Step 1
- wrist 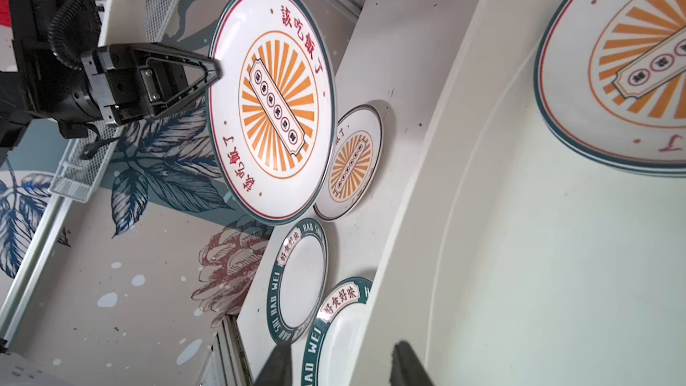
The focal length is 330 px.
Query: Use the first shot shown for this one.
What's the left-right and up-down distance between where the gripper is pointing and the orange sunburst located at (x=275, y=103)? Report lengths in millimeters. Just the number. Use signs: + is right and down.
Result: -50, -16
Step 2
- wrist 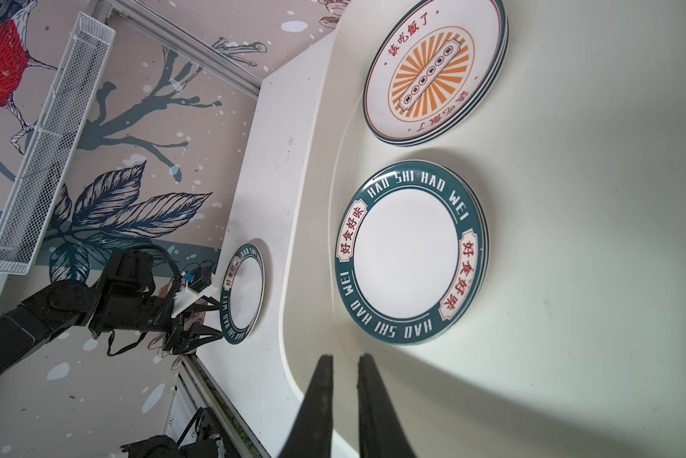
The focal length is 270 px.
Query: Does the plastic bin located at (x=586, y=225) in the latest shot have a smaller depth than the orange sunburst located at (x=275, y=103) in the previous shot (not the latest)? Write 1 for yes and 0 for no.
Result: 1
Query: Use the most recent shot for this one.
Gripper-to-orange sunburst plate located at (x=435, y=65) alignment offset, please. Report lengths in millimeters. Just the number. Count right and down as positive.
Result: 111, -88
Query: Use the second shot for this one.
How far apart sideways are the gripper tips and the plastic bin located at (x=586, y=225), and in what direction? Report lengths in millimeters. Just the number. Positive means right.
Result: 183
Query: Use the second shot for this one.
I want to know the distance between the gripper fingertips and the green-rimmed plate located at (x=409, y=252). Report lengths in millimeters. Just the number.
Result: 212
